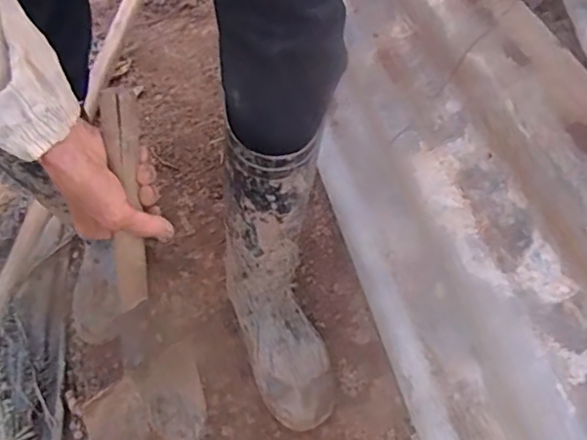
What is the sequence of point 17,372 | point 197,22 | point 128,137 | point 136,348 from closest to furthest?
point 128,137 < point 136,348 < point 17,372 < point 197,22

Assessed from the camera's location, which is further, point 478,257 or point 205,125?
point 205,125

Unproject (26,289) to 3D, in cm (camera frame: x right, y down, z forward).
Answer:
(-38.8, 10.1, 83.5)

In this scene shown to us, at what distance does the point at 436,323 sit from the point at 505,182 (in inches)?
6.69

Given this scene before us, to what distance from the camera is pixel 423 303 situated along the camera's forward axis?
650 mm

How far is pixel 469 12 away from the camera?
632 millimetres

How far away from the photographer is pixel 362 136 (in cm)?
82.1

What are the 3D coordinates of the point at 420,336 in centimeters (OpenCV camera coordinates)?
(14.0, 12.8, 63.6)

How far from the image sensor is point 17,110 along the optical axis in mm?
418

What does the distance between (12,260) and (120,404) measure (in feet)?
1.36

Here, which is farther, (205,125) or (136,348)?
(205,125)

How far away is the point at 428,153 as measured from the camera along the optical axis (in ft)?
2.16

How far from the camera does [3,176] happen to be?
1047 millimetres

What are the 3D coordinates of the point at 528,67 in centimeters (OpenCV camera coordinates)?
(22.8, -14.8, 56.2)

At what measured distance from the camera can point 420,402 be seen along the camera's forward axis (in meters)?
0.61

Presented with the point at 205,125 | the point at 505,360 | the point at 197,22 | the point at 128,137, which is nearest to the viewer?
the point at 128,137

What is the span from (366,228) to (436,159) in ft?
0.44

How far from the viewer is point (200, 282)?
841mm

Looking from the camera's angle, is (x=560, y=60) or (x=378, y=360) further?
(x=378, y=360)

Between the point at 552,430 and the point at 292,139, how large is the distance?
1.055 ft

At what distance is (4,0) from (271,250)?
0.32m

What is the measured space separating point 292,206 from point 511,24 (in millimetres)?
297

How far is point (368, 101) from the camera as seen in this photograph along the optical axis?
78.2cm
